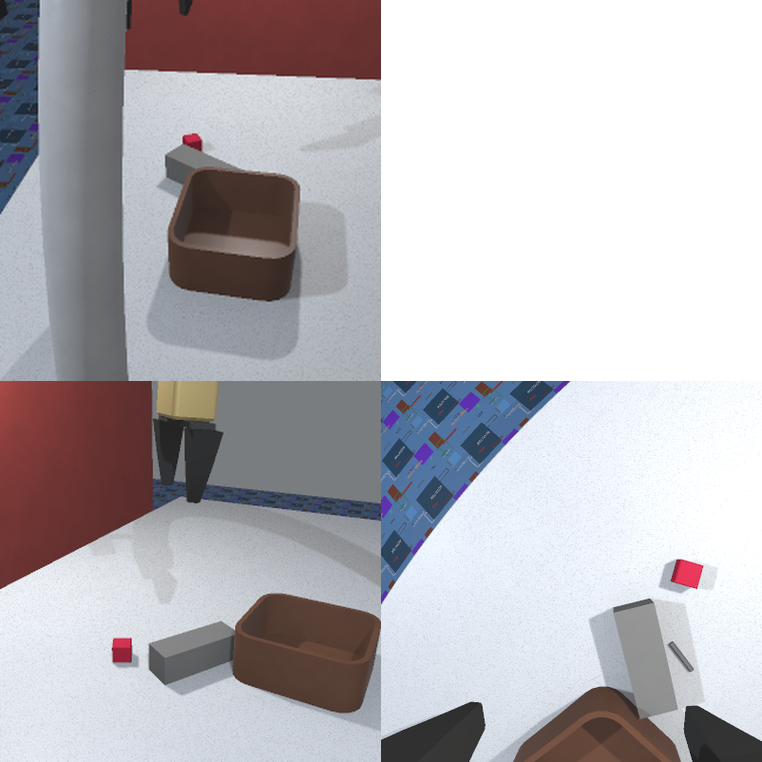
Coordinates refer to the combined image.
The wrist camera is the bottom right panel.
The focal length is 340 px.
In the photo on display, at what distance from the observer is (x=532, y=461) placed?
371 millimetres

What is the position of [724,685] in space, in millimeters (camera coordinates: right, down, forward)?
(174, 133, 352)

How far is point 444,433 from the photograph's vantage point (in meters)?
1.189

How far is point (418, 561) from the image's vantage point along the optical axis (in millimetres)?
391

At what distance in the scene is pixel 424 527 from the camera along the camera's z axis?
47.50 inches

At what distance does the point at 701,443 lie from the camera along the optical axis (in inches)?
13.67

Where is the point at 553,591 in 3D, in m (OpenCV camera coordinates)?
(-0.020, 0.022, 0.372)

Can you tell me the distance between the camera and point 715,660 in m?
0.352

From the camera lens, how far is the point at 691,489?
13.80 inches

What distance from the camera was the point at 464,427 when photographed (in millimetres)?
1179

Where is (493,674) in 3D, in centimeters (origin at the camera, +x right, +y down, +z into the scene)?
(-9.3, 12.0, 38.3)

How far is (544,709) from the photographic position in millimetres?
378
